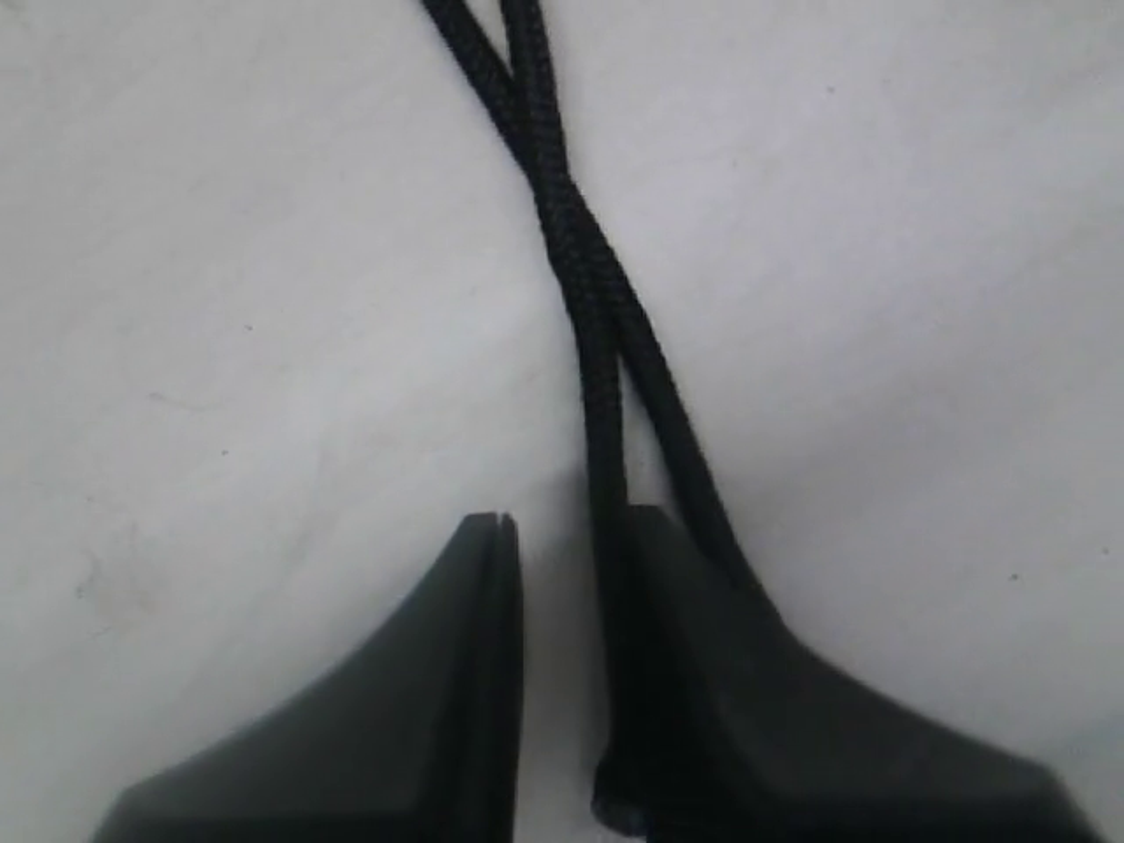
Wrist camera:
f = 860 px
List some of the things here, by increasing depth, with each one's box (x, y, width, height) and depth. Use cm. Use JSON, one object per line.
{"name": "black cord", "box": [422, 0, 349, 606], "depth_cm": 13.7}
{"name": "black cord", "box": [501, 0, 126, 588], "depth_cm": 14.5}

